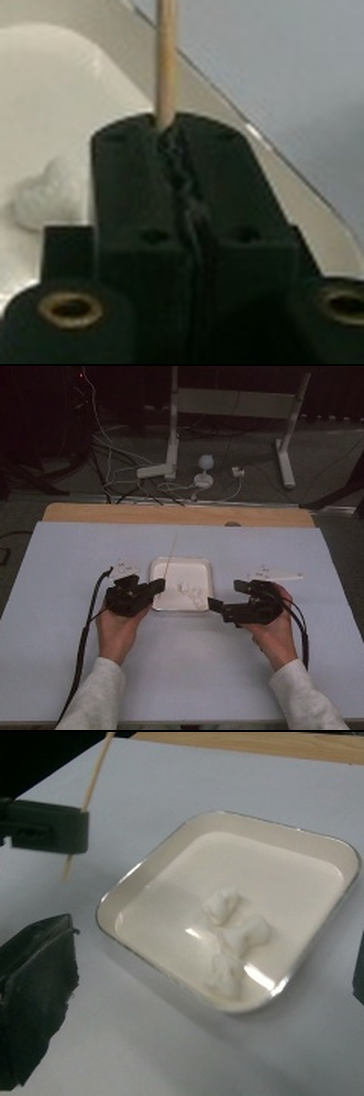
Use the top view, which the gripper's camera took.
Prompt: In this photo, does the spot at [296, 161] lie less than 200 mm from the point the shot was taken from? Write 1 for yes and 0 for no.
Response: 0

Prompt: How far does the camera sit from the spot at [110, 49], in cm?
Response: 26.1 cm.

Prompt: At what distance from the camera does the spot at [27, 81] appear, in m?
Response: 0.241 m.

